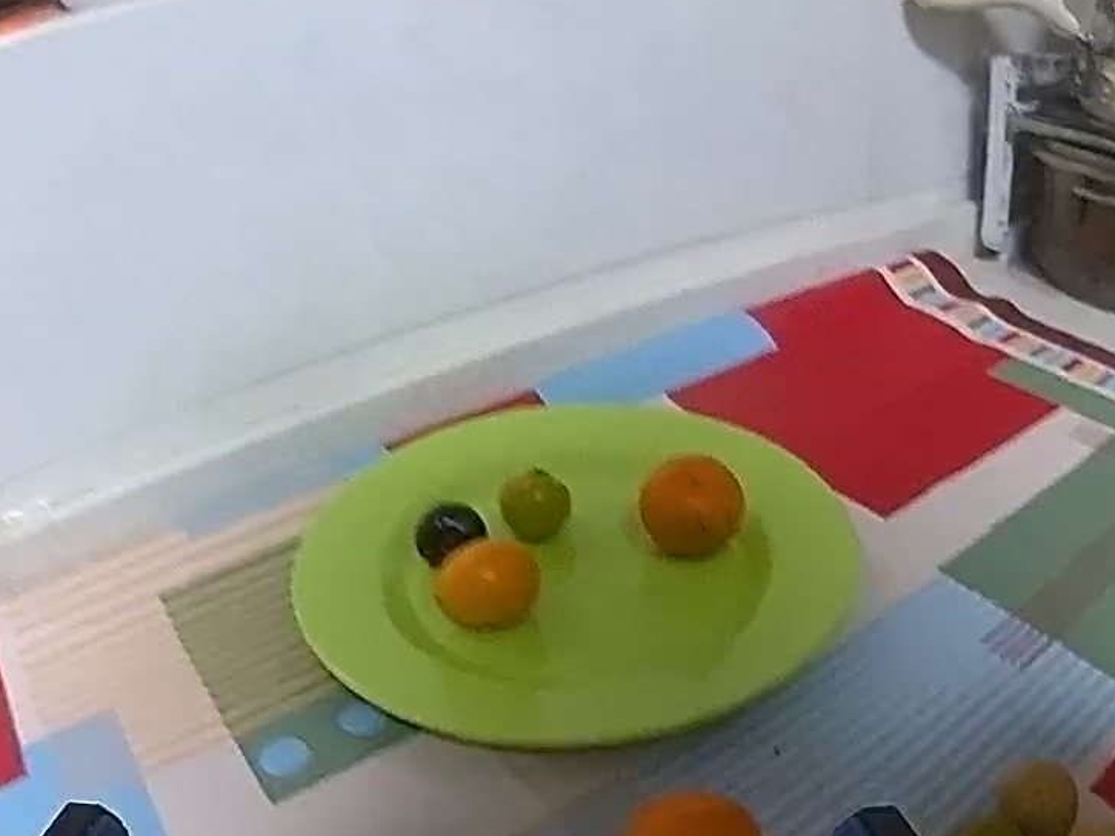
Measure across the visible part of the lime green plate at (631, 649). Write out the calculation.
Actual span ≈ 21.5 cm
Edges: (292, 577), (855, 577)
Span in the image = 855 − 292 = 563 px
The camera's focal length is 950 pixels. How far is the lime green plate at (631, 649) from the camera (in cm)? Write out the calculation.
Depth = focal length × actual span ÷ span in the image = 950 × 21.5 ÷ 563 = 36.3 cm
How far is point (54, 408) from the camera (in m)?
0.377
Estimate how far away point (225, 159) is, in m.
0.366
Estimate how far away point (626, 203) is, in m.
0.486
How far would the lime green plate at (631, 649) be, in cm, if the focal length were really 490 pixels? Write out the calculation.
Depth = focal length × actual span ÷ span in the image = 490 × 21.5 ÷ 563 = 18.7 cm
